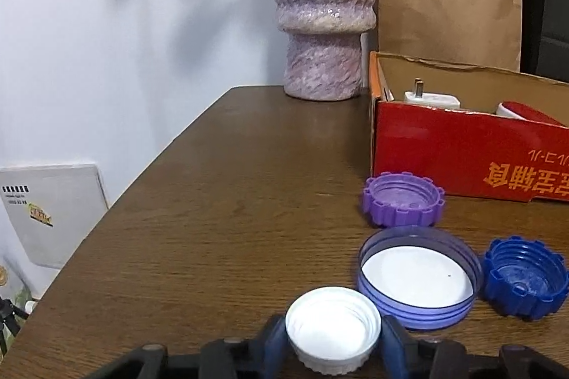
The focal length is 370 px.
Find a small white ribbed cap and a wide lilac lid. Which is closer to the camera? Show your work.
Small white ribbed cap: pixel (333, 336), depth ≈ 14.5 cm
Wide lilac lid: pixel (418, 284), depth ≈ 19.8 cm
Compare the depths: 14.5 < 19.8
Closer: small white ribbed cap
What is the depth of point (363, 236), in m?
0.237
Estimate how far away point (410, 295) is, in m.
0.191
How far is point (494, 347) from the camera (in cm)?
16.6
